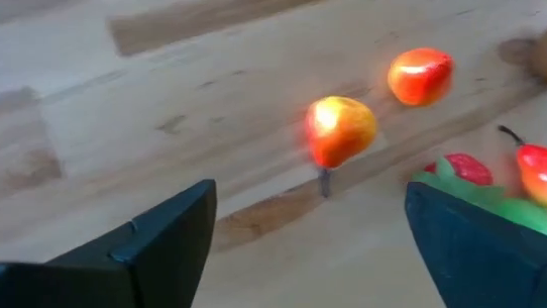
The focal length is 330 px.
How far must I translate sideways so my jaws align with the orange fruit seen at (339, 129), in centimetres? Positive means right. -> 1.6
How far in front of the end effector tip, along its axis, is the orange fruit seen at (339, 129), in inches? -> 1.6
